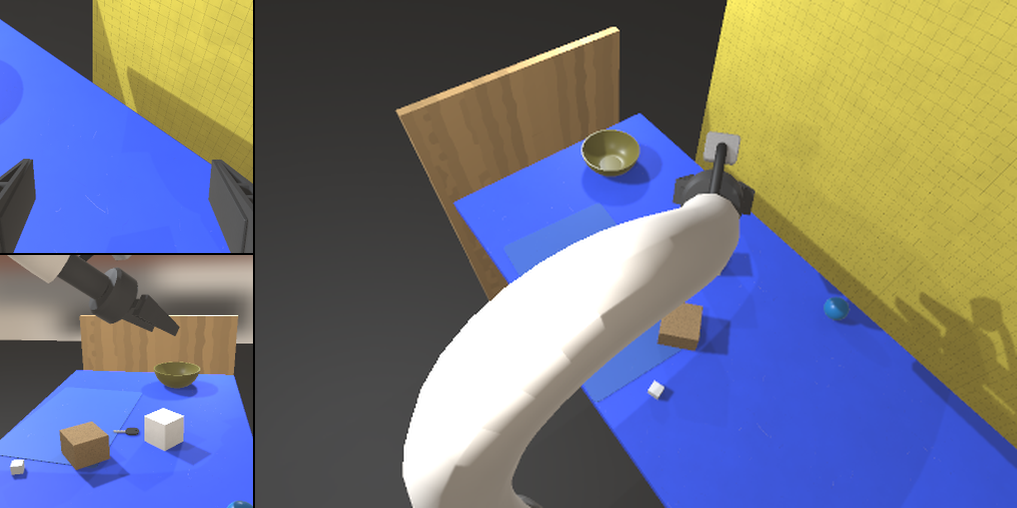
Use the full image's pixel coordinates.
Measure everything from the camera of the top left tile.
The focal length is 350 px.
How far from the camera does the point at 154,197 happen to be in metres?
0.37

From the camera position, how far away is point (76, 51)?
1.69 meters

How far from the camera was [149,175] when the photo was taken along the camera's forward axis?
38.7 centimetres

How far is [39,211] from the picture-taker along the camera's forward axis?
35.5 centimetres

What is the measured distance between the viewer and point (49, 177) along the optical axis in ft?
1.24

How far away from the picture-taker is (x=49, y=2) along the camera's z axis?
6.228 ft

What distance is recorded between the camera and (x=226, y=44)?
60.9cm

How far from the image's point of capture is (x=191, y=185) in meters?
0.38

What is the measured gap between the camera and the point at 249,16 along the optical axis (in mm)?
546
